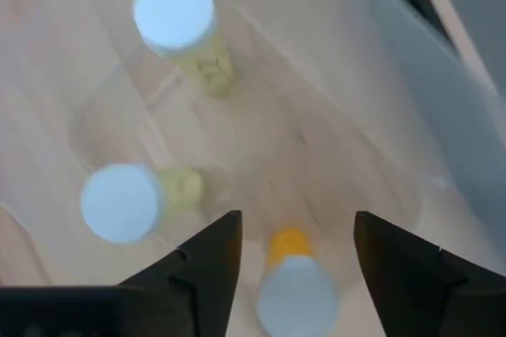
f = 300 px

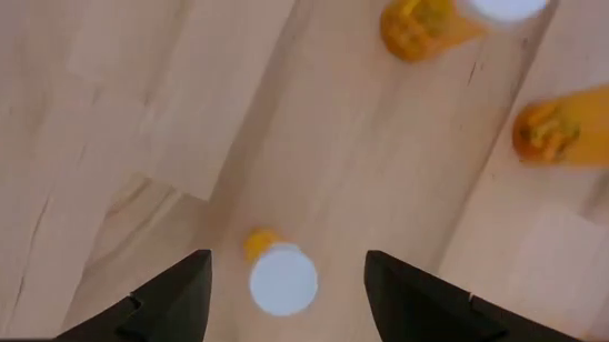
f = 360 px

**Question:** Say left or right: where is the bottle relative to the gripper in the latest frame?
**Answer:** right

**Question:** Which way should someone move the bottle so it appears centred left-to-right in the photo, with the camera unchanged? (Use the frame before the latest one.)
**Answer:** right

